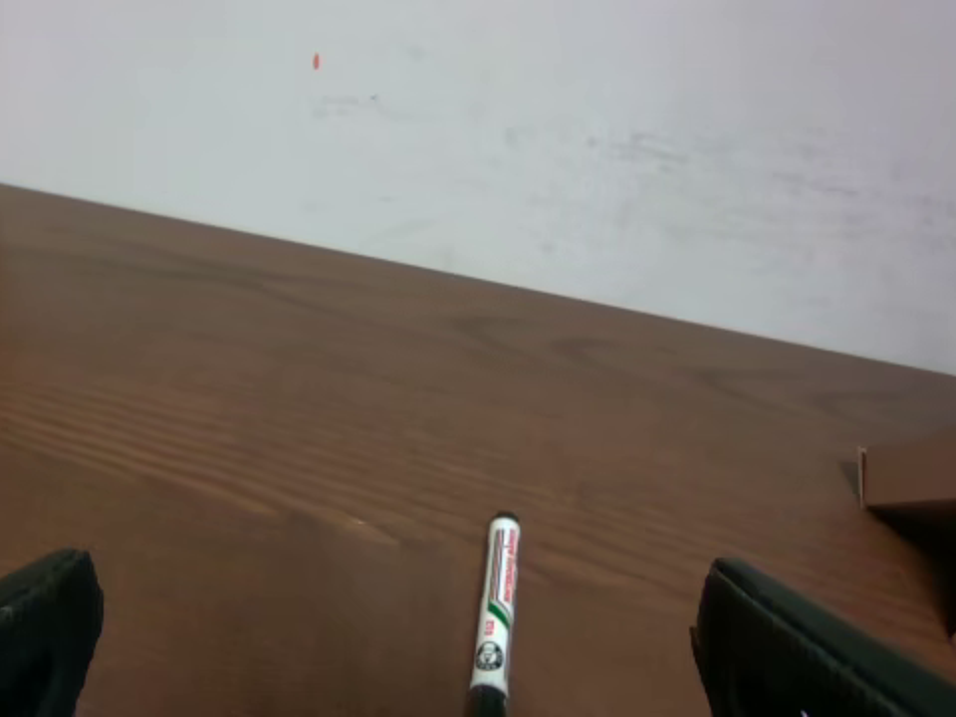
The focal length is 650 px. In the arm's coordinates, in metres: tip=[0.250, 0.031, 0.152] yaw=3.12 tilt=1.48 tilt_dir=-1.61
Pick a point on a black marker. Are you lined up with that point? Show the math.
Black marker: pixel (490, 678)
Where the gripper would land if lowered vertically: below the image
Offset right in the image ≈ 0.059 m
Offset up in the image ≈ 0.087 m
Image right, in the arm's axes = (cos(yaw), sin(yaw)) = (cos(3.12), sin(3.12)) = (-1.000, 0.022)
Image up, in the arm's axes = (-sin(yaw), cos(yaw)) = (-0.022, -1.000)
Move = offset right × image right + offset up × image up = 0.059 × (-1.000, 0.022) + 0.087 × (-0.022, -1.000) = (-0.061, -0.086) m
New position = tip + move = (0.250, 0.031) + (-0.061, -0.086) = (0.189, -0.055) m
Distance to move = √((-0.061)² + (-0.086)²) = 0.105 m
Lined up (within 0.02 m)? 0.105 ≥ 0.02, so no
